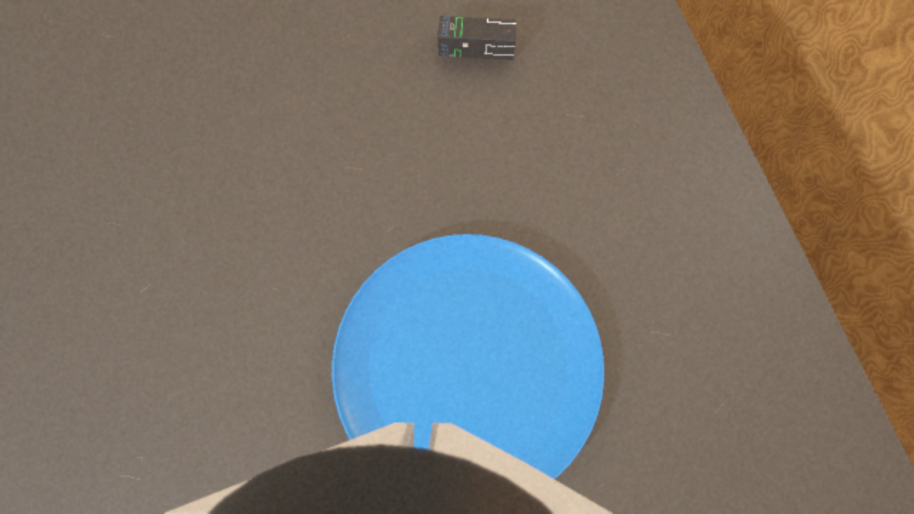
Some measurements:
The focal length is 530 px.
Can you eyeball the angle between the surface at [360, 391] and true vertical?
about 68 deg

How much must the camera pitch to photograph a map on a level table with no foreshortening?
about 19 deg

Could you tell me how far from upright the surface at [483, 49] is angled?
about 0 deg

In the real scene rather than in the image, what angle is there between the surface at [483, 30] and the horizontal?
about 1 deg

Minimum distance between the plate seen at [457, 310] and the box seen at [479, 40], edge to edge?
about 19 centimetres

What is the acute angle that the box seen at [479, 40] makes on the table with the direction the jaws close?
about 4 deg

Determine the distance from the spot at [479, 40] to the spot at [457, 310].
about 26 centimetres

